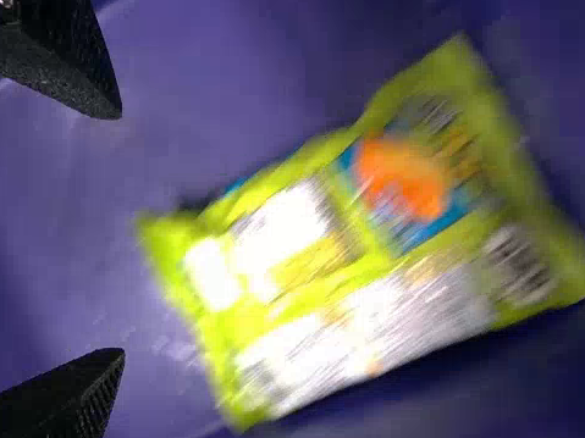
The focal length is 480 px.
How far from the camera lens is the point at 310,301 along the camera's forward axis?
287 mm

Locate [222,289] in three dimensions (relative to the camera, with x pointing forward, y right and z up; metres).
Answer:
(0.298, -0.043, -0.044)

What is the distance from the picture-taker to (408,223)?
0.265 m

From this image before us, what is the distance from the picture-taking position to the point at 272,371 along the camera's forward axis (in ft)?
0.996

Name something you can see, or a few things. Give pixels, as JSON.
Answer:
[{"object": "snack bag", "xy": [373, 248]}]

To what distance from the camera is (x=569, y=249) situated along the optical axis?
0.248 metres

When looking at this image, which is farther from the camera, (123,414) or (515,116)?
(123,414)

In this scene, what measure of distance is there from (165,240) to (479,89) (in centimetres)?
20.4

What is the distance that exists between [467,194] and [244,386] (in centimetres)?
18.5

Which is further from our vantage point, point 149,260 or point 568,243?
point 149,260

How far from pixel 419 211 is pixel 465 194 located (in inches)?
1.03

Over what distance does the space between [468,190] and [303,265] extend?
10.2 cm

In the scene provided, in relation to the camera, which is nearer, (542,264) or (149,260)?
(542,264)

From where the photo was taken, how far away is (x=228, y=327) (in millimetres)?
307

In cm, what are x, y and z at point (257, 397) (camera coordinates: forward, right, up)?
(31.2, -2.3, -11.7)

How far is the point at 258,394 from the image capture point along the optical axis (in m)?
0.311

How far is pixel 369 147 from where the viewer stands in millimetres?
266

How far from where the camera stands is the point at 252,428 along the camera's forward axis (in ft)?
1.054
